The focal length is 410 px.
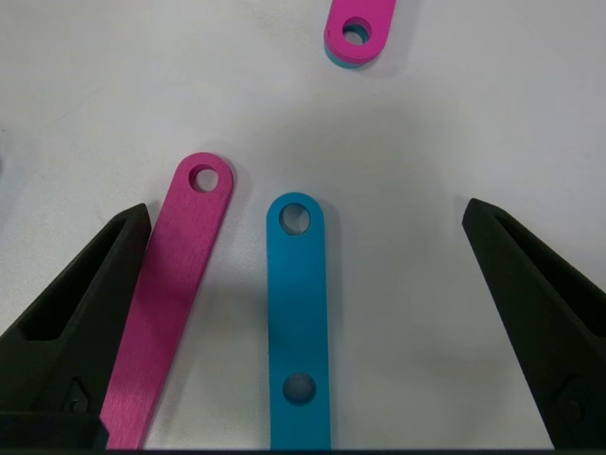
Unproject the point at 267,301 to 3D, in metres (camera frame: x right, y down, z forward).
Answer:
(-0.011, 0.022, 0.123)

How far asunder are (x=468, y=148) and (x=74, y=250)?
0.13 metres

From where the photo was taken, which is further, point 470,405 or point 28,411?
point 470,405

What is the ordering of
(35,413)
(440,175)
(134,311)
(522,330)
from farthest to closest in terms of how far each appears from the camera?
(440,175) → (134,311) → (522,330) → (35,413)

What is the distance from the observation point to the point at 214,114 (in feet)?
0.44

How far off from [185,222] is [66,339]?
5.5 cm

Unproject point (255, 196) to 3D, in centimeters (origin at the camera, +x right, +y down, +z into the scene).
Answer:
(-1.5, -1.0, 13.3)

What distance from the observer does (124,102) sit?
13.2cm

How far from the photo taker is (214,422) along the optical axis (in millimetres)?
122

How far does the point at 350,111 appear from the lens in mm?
140

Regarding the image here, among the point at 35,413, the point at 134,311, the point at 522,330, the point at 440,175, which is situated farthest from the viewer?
the point at 440,175

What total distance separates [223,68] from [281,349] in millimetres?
93

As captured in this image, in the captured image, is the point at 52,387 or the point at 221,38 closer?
the point at 52,387

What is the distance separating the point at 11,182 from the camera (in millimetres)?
124

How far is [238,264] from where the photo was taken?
129mm

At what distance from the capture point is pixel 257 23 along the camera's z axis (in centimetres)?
14.0

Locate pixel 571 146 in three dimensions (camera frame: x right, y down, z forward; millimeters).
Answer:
(92, -28, 148)

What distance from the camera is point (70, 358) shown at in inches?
2.95

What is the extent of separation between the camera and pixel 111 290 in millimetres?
94

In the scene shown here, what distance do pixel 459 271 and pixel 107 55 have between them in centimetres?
13.6

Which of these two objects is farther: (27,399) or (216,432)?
(216,432)

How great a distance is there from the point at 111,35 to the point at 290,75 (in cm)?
6.2

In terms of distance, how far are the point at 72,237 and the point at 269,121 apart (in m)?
0.07
